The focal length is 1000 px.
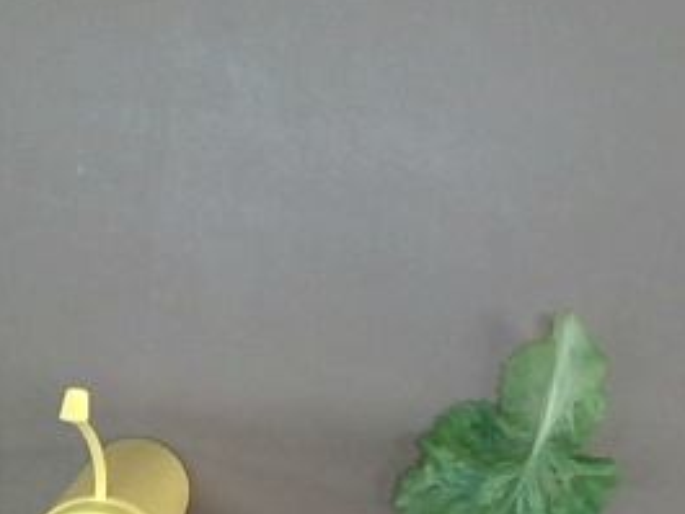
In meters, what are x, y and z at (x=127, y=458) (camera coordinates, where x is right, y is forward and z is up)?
(-0.114, 0.516, -0.107)

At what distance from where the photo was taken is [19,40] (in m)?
0.572

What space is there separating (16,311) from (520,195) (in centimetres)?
29.8

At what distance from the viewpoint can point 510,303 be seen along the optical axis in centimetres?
58.5

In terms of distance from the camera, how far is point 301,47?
57.9 centimetres

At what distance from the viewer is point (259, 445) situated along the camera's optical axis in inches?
22.74

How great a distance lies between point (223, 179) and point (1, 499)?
0.229 metres

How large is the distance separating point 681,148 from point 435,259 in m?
0.153

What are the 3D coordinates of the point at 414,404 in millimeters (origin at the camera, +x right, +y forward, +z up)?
(42, 582, -87)

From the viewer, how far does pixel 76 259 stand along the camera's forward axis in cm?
57.2

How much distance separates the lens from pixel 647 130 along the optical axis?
0.588 metres

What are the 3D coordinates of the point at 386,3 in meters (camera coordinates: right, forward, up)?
(0.024, 0.581, 0.141)

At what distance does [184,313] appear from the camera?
57.5 centimetres

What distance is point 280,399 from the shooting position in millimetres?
578

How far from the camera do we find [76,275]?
572mm

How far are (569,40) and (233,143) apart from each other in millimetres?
198

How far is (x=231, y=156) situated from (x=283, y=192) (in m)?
0.036

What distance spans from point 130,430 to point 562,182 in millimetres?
287
